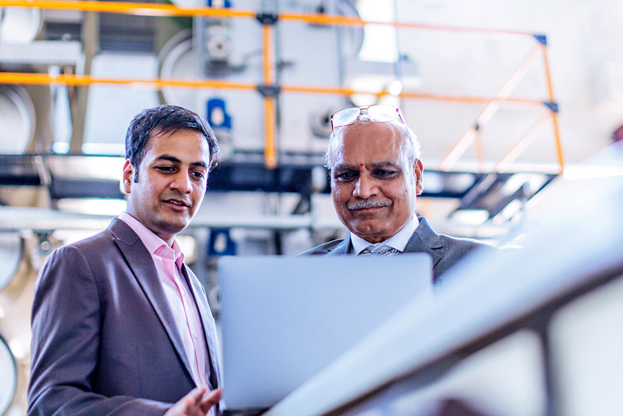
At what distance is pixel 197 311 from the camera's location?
1592 mm

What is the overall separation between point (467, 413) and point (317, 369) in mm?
600

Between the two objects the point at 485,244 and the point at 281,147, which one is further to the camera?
the point at 281,147

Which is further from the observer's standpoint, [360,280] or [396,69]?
[396,69]

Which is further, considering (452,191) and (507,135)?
(507,135)

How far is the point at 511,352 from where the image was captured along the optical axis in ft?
1.20

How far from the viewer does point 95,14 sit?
5067 millimetres

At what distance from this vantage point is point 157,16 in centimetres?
531

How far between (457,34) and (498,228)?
14.9ft

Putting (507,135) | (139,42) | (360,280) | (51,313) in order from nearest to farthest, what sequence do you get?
(360,280)
(51,313)
(139,42)
(507,135)

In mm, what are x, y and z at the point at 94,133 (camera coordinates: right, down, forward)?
(-2052, -701, 5161)

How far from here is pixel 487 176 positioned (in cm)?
387

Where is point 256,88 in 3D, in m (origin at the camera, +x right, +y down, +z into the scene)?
(-0.36, -0.78, 3.57)

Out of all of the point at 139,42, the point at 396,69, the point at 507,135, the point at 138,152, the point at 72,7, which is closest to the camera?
the point at 138,152

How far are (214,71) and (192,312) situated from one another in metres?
2.86

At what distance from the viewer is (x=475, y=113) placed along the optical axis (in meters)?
7.40

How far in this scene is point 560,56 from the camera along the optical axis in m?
7.74

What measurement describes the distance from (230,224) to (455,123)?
15.6 feet

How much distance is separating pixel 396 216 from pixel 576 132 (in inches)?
266

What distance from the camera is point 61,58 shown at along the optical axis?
12.4 ft

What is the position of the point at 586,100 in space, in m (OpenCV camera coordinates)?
(3.82, -1.50, 7.63)

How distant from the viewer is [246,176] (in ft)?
12.1

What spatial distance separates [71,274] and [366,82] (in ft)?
11.5
